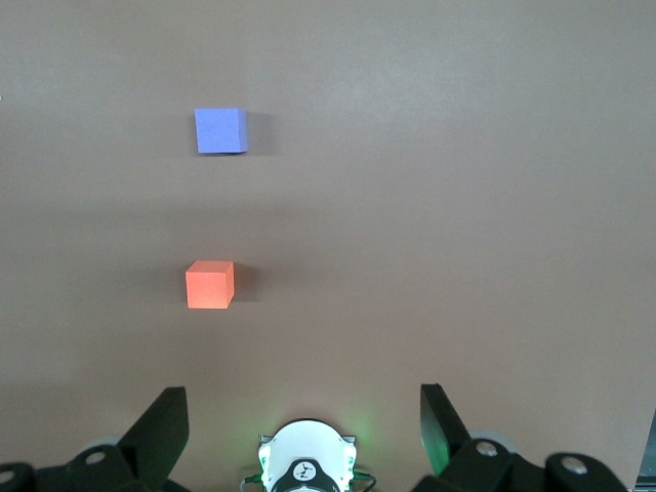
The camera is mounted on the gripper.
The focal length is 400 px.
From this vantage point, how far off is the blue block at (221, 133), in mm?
557 millimeters
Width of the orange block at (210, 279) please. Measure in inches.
2.8 inches
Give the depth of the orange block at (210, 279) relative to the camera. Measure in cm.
61.6 centimeters
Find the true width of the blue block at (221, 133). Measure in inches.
2.7 inches
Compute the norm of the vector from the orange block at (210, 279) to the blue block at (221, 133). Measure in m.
0.220 meters
